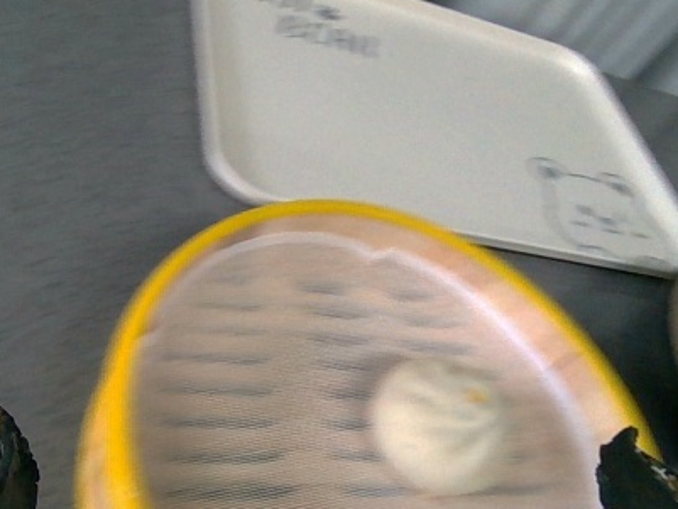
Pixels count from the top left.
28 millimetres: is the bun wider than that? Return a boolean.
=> True
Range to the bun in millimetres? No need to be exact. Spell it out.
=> Two hundred fifty-seven millimetres
